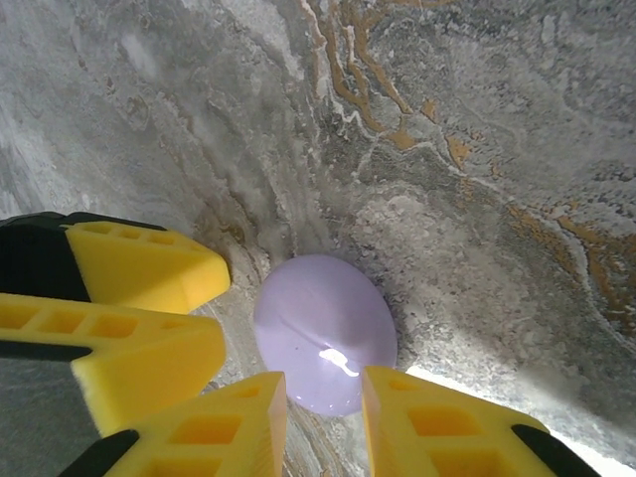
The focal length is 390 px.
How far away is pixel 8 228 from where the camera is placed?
0.13 m

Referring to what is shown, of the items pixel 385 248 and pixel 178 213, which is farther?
pixel 178 213

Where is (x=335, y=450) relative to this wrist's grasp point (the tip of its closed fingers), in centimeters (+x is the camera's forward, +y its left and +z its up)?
(4.9, -0.5, -4.3)

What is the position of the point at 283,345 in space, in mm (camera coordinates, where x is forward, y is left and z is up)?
(116, 11, -32)

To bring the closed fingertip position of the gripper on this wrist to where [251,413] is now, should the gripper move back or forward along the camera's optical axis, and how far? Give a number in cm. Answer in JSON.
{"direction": "back", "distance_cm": 2.4}

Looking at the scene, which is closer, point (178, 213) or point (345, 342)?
point (345, 342)

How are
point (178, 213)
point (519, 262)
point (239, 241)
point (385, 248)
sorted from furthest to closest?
point (178, 213)
point (239, 241)
point (385, 248)
point (519, 262)

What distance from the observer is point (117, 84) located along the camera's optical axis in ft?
0.64

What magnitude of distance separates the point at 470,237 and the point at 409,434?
5.3 centimetres

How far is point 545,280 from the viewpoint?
0.287ft

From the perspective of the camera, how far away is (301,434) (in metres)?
0.15

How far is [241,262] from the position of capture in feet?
0.52

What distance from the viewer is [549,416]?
0.09m

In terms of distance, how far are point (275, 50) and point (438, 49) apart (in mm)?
56

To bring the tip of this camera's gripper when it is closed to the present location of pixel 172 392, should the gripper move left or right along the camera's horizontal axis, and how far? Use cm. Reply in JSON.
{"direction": "left", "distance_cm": 4.1}

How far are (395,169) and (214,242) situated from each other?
3.61 inches

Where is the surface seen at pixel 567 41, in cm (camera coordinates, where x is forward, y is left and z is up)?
(7.7, -5.0, 4.0)

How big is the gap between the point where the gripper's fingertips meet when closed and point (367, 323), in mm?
22

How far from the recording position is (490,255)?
0.309 feet

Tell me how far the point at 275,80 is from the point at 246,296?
0.273 ft

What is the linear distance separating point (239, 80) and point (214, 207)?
0.05m

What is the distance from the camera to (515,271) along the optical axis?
0.09m

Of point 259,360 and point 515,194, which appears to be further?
point 259,360

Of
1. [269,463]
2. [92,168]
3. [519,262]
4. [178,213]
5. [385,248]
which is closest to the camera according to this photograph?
[269,463]

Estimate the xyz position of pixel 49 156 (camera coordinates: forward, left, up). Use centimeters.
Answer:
(27.7, 19.5, 5.9)

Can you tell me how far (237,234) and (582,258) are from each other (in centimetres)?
11.6

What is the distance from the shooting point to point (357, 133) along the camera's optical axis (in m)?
0.11
